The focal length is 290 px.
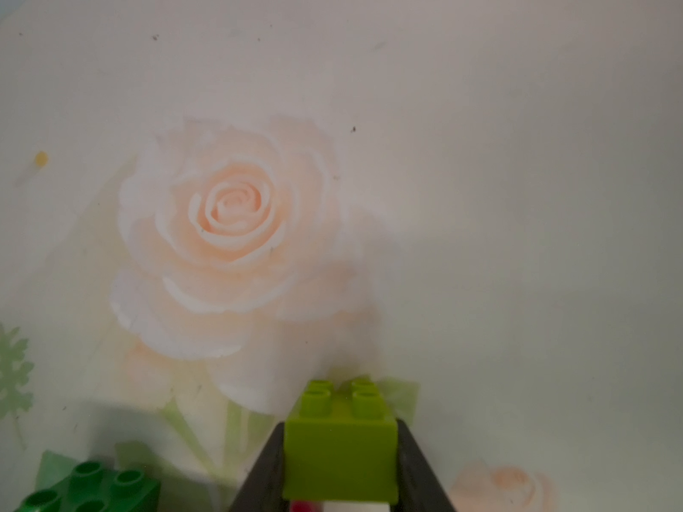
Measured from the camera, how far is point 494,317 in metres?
0.12

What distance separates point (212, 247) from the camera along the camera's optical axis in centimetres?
12.2

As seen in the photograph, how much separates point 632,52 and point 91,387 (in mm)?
263

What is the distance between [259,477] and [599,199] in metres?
0.15

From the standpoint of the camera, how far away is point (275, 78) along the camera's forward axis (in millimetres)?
128

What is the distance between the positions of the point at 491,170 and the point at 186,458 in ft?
0.55

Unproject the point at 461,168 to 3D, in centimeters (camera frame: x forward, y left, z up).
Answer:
(12.2, -5.0, 3.4)

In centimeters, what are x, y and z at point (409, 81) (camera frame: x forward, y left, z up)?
(12.7, -2.9, 7.0)

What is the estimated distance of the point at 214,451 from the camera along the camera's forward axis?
11.3 cm

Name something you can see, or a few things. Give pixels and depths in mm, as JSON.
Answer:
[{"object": "lime brick", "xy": [340, 452], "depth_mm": 80}]

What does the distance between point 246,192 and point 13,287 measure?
10.9cm

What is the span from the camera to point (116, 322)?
4.71 inches

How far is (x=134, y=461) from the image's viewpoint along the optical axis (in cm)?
11.4

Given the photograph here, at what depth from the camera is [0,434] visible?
116 millimetres

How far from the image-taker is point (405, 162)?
12.3 cm
